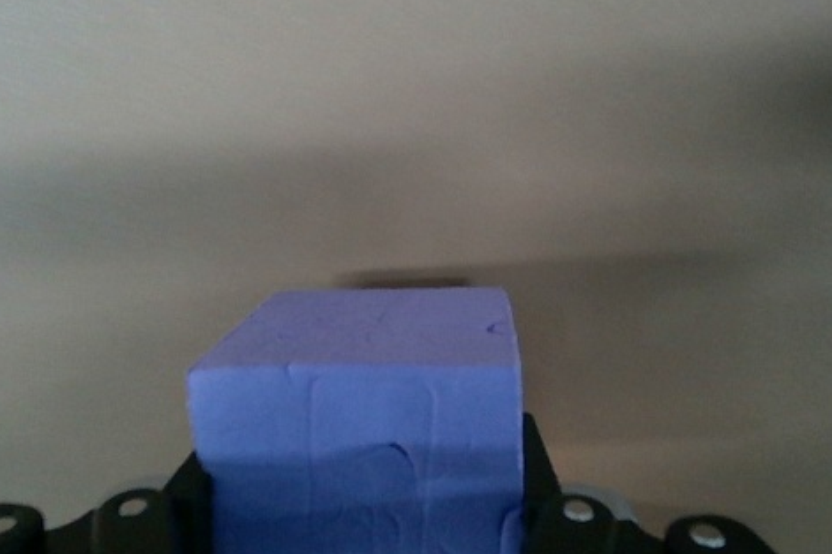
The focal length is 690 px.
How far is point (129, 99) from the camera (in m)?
0.185
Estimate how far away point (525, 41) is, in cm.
17.8
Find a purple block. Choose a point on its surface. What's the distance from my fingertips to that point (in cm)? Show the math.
Where the fingertips would meet: pixel (377, 463), depth ≈ 16.4 cm
Purple block: pixel (357, 413), depth ≈ 11.5 cm
Ahead = object depth - fingertip depth = 11.5 - 16.4 = -4.9 cm
Right of the fingertips ≈ 0.0 cm
Down from the fingertips ≈ -2.7 cm
Total distance = sqrt(ahead^2 + right^2 + down^2) = sqrt((-4.9)^2 + 0.0^2 + (-2.7)^2) = 5.6 cm
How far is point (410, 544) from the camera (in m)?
0.117
